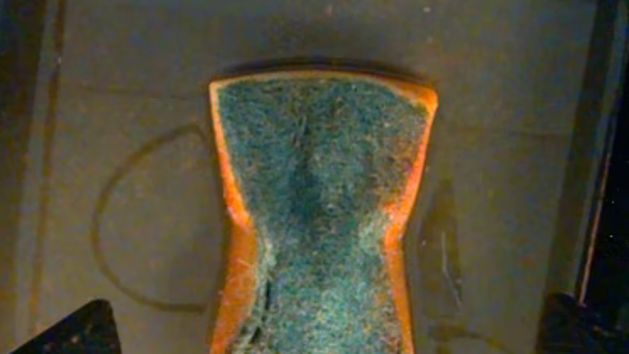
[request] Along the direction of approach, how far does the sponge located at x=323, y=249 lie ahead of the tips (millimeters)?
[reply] Roughly 30 millimeters ahead of the tips.
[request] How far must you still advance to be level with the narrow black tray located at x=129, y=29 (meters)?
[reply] Looks like 0.078 meters.
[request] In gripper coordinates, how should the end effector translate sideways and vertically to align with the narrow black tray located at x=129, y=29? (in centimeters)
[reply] Move the gripper 5.6 centimeters to the left and 3.1 centimeters up.
